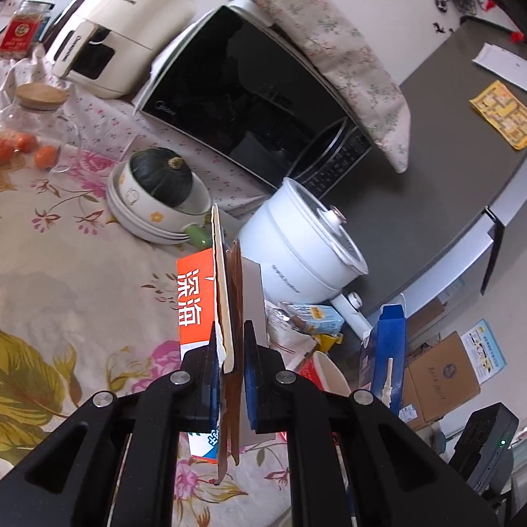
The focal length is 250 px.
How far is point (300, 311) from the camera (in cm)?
40.9
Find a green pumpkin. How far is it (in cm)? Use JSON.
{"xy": [160, 171], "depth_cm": 31.1}
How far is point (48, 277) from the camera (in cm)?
22.0
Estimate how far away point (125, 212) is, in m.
0.311
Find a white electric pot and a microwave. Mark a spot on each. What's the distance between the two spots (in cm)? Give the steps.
White electric pot: at (304, 251), depth ≈ 37.3 cm
Microwave: at (232, 84), depth ≈ 34.7 cm
Gap in the image plane ≈ 31.1 cm
Depth gap = 37.3 − 34.7 = 2.6 cm
Distance = √(gap in the image plane² + depth gap²) = √(31.1² + 2.6²) = 31.2 cm
